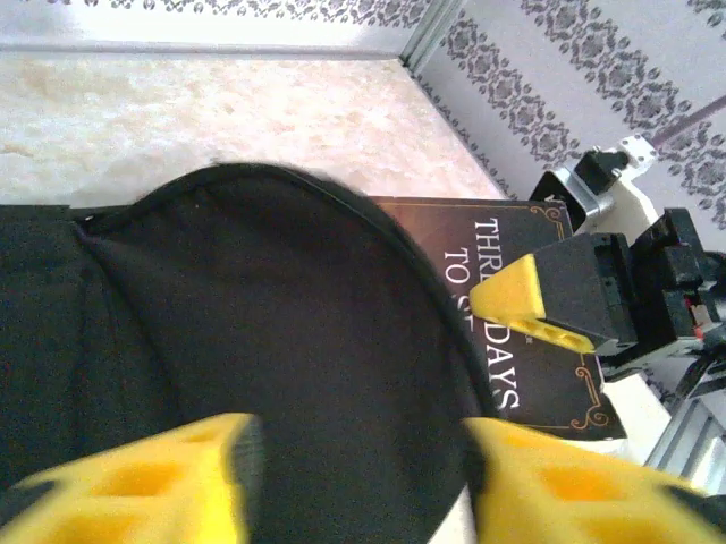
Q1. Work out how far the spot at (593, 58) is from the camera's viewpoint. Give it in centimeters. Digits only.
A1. 63.4

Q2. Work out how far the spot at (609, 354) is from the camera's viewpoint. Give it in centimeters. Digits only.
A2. 22.1

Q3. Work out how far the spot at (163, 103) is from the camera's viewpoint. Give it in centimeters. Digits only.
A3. 49.0

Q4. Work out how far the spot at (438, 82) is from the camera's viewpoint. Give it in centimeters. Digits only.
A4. 83.0

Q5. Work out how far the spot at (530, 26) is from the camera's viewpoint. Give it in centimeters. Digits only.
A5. 68.3

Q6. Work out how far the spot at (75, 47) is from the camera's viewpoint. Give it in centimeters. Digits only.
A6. 48.4

